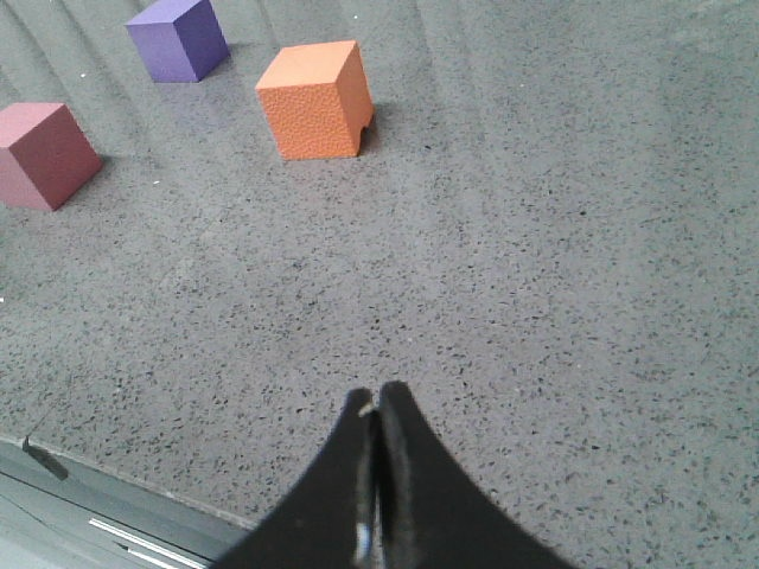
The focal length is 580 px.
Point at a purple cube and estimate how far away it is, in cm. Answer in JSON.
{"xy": [178, 36], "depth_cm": 54.7}
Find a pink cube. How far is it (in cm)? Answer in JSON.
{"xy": [49, 159], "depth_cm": 44.6}
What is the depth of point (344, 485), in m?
0.078
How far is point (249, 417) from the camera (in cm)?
28.1
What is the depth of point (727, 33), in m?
0.440
